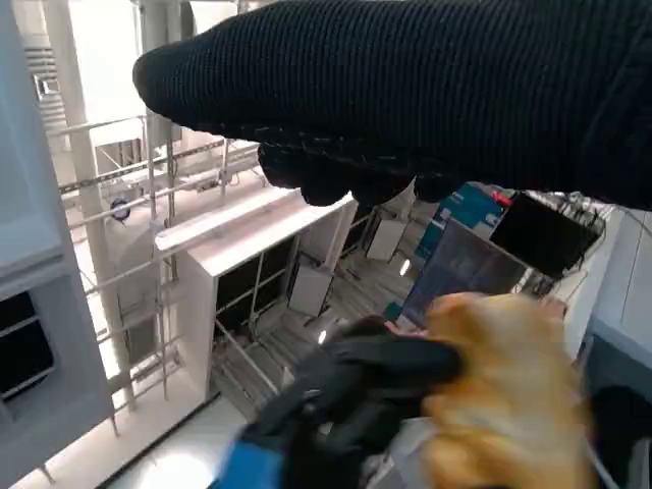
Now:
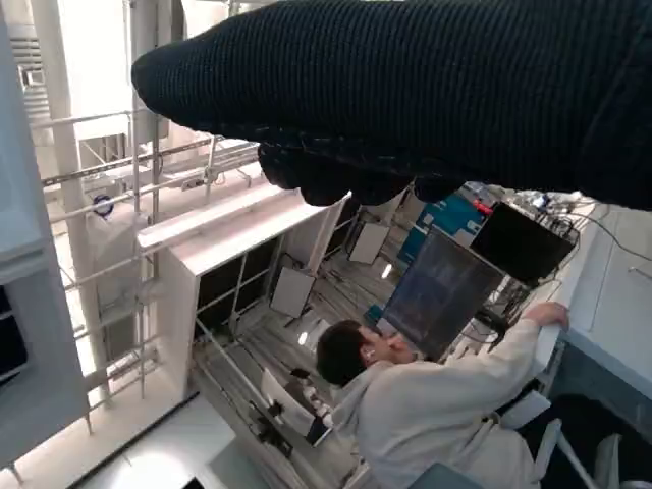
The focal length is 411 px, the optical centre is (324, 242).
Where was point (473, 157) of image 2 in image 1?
on the gripper
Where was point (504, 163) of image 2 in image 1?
on the gripper
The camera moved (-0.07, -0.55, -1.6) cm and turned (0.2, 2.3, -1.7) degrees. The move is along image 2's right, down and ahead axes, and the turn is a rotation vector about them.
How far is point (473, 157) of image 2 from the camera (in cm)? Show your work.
Same point in image 1: it moves with the camera, so can't triangulate
Depth by eye ≈ 6.4 cm
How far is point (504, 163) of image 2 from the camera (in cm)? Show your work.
Same point in image 1: it moves with the camera, so can't triangulate
Depth by eye ≈ 6.1 cm
